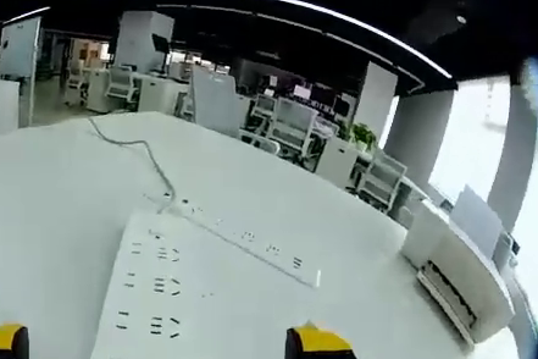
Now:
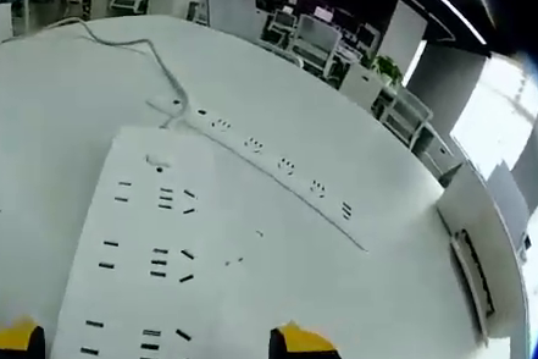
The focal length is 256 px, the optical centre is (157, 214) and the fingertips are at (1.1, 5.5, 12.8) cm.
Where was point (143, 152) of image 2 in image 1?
[146, 227]
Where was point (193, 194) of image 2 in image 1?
[178, 251]
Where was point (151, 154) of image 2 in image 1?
[152, 227]
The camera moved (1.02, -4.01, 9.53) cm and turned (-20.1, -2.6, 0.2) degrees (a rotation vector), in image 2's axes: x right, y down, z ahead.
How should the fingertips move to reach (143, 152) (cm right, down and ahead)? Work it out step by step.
Match in image 1: (146, 227)
Lens distortion: too large to triangulate
Depth by eye ≈ 16.4 cm
Right of the camera = (x - centre x) × depth / focal length = (143 - 157) × 16.4 / 256 = -0.9 cm
Down from the camera = (y - centre y) × depth / focal length = (152 - 214) × 16.4 / 256 = -4.0 cm
Offset = (right, down, depth) - fingertips = (-0.9, -4.0, 16.4) - (1.1, 5.5, 12.8) = (-2.0, -9.5, 3.6) cm
Would closing now pinch that exact spot? no
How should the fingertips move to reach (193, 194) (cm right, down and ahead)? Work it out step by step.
Match in image 1: (178, 251)
Lens distortion: small
Without the rotation = (178, 251) rotated by (20.1, 2.6, -0.2) degrees = (190, 160)
Parallax in y = 160 - 194 = -34 px
Pixels from centre = 160 - 214 = -54 px
Depth = (focal length × move down - pixels from centre × move ahead) / parallax = (256 × (-4.01) - (-54) × 9.53) / (-34) = (-1026.56 - (-514.62)) / (-34) = -511.94 / (-34) = 15.1 cm
Right of the camera = (x - centre x) × depth / focal length = (193 - 157) × 15.1 / 256 = 2.1 cm
Down from the camera = (y - centre y) × depth / focal length = (194 - 214) × 15.1 / 256 = -1.2 cm
Offset = (right, down, depth) - fingertips = (2.1, -1.2, 15.1) - (1.1, 5.5, 12.8) = (1.0, -6.7, 2.3) cm
Would closing now pinch that exact spot? no
